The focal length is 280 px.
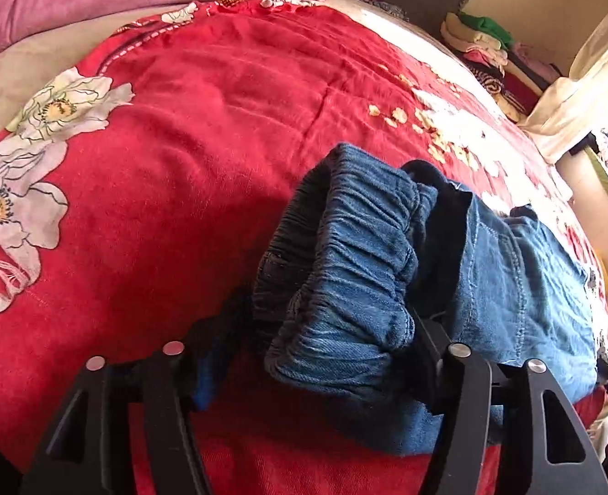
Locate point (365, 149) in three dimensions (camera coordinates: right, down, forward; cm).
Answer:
(4.8, -7.6, 20.7)

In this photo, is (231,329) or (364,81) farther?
(364,81)

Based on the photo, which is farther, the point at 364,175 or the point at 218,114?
the point at 218,114

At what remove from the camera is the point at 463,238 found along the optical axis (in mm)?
111

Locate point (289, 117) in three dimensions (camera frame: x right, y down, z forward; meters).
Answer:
(-0.012, -0.096, 0.195)

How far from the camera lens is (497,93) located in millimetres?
1209

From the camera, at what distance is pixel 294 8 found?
38.3 centimetres

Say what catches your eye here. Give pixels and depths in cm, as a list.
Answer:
- red floral bedspread [205, 126]: 15.4 cm
- bunched elastic waistband [351, 263]: 8.6 cm

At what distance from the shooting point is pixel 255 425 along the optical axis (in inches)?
3.64

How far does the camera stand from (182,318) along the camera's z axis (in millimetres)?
102

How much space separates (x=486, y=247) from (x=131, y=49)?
32.4 cm

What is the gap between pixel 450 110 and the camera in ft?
1.151

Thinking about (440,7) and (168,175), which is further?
(440,7)

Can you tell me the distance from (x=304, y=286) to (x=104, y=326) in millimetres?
81

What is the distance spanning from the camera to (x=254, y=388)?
0.325 feet

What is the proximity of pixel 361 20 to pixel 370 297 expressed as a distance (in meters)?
0.906

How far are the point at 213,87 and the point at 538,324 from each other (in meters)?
0.311

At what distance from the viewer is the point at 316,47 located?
24.9 centimetres
